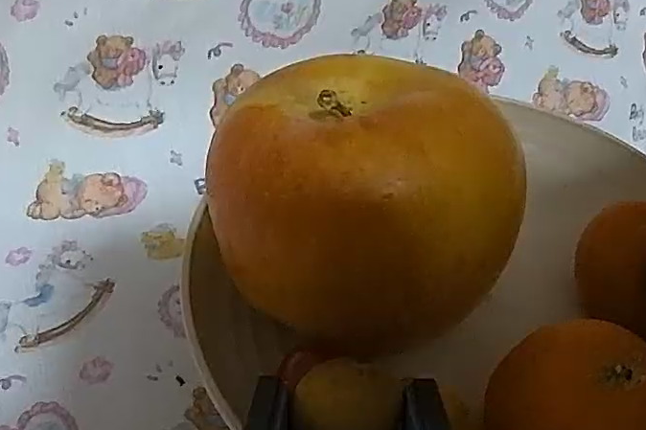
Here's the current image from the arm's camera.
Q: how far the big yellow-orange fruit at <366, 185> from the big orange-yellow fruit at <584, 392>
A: ~68 millimetres
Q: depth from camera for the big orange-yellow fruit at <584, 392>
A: Depth: 124 millimetres.
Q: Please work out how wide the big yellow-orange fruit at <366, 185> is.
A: The big yellow-orange fruit at <366, 185>: about 79 millimetres.
